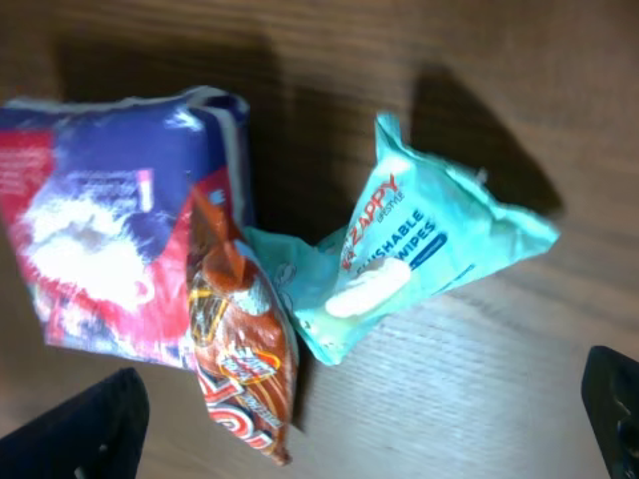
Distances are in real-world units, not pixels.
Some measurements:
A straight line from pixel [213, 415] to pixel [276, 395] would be 3.3 centimetres long.
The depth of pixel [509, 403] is 20.2 centimetres.
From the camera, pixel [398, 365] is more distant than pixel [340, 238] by 2.9 centimetres.
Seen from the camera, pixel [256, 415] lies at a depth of 20.3 centimetres.
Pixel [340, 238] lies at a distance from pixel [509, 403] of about 11.5 centimetres.
